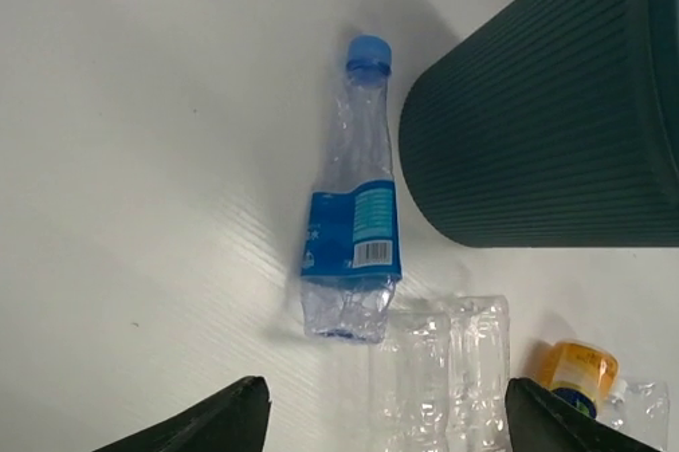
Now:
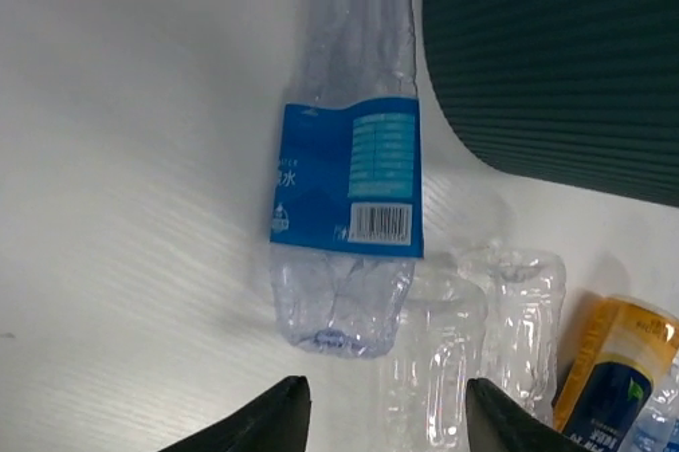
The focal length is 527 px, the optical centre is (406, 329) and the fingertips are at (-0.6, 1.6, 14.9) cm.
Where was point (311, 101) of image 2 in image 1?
[329, 190]
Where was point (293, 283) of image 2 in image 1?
[315, 299]
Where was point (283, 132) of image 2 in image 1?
[311, 208]
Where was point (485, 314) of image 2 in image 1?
[448, 325]
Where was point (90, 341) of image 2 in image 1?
[181, 337]
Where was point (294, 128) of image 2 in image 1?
[318, 205]
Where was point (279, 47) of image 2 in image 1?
[310, 160]
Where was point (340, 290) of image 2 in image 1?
[347, 300]
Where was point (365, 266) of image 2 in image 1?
[363, 282]
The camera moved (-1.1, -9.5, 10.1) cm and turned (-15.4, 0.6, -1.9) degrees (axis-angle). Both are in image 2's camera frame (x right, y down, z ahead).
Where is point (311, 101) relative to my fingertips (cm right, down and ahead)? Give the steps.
Match in image 1: (329, 190)
Lens distortion: small
Without the rotation = (329, 190) rotated by (15.4, -0.6, 1.9) degrees = (322, 19)
Disparity in y = 19 − 101 = -82 px
Pixels from centre = 19 − 329 = -310 px
Depth = (focal length × move down − pixels from centre × move ahead) / disparity = (527 × (-9.5) − (-310) × 10.1) / (-82) = (-5006.5 − (-3131)) / (-82) = -1875.5 / (-82) = 22.9 cm
Right of the camera = (x − centre x) × depth / focal length = (311 − 406) × 22.9 / 527 = -4.1 cm
Down from the camera = (y − centre y) × depth / focal length = (101 − 329) × 22.9 / 527 = -9.9 cm
Offset = (right, down, depth) − fingertips = (-4.1, -9.9, 22.9) − (-0.6, 1.6, 14.9) = (-3.5, -11.5, 8.0) cm
Between the fingers? no
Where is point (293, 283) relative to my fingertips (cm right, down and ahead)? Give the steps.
Match in image 1: (315, 299)
Lens distortion: small
Without the rotation = (315, 299) rotated by (15.4, -0.6, 1.9) degrees = (308, 147)
Disparity in y = 147 − 283 = -136 px
Pixels from centre = 147 − 329 = -182 px
Depth = (focal length × move down − pixels from centre × move ahead) / disparity = (527 × (-9.5) − (-182) × 10.1) / (-136) = (-5006.5 − (-1838.2)) / (-136) = -3168.3 / (-136) = 23.3 cm
Right of the camera = (x − centre x) × depth / focal length = (293 − 406) × 23.3 / 527 = -5.0 cm
Down from the camera = (y − centre y) × depth / focal length = (283 − 329) × 23.3 / 527 = -2.0 cm
Offset = (right, down, depth) − fingertips = (-5.0, -2.0, 23.3) − (-0.6, 1.6, 14.9) = (-4.4, -3.6, 8.4) cm
Between the fingers? no
